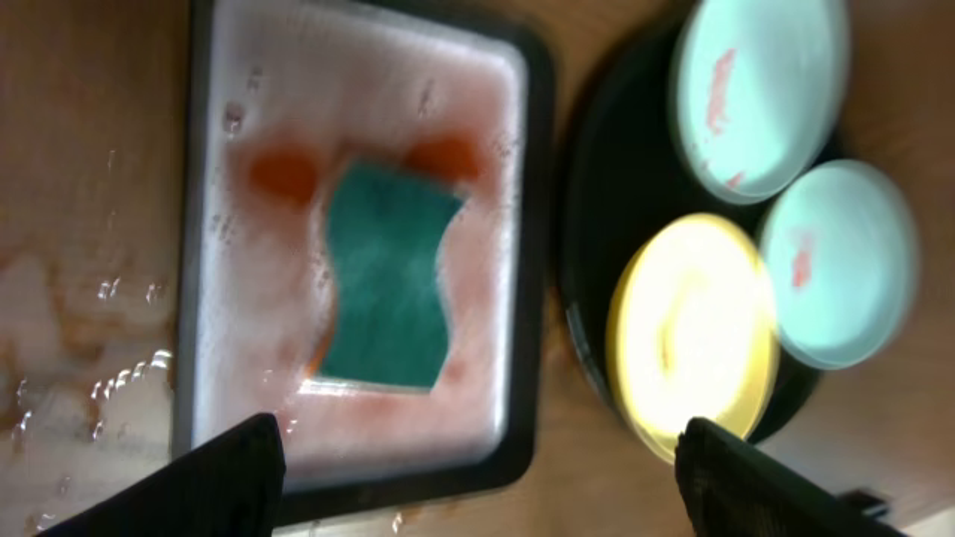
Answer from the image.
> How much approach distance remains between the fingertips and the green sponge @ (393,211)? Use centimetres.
About 19.4 centimetres.
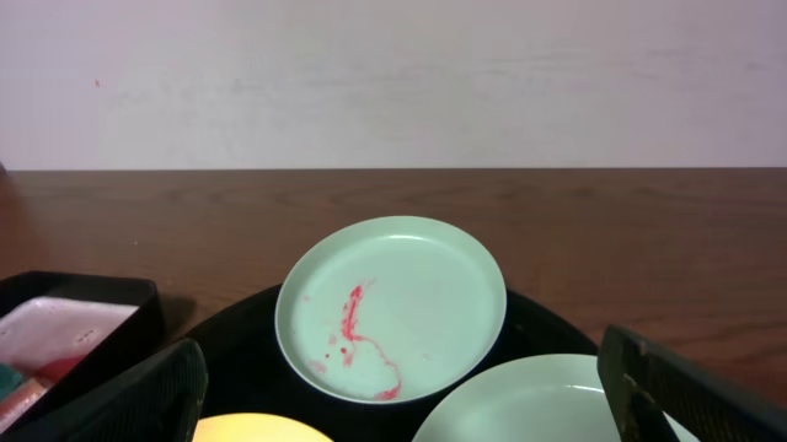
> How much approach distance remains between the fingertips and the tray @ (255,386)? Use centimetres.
About 14.1 centimetres.
